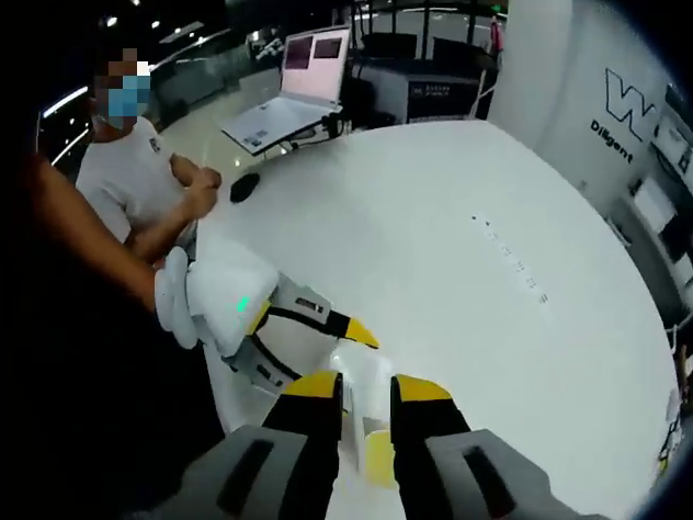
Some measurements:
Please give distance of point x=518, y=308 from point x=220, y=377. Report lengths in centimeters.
51.5
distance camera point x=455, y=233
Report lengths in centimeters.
39.3
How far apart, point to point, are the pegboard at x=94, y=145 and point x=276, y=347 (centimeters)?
No pegboard visible
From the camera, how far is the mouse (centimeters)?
45.8
